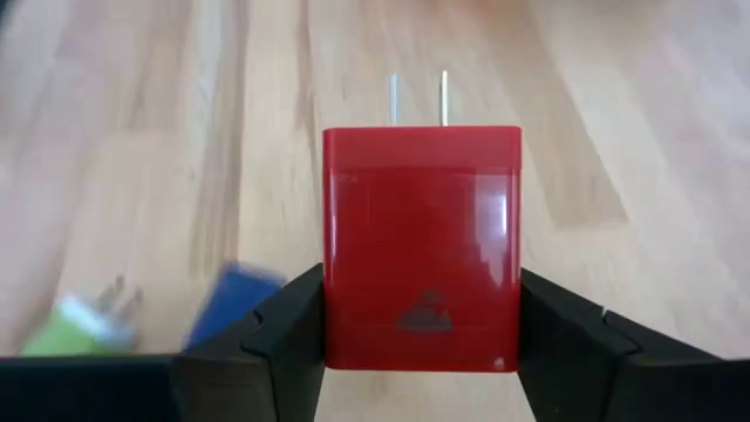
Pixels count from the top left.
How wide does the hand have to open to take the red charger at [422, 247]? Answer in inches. 1.7 inches.
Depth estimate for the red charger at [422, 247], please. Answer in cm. 8.2 centimetres.
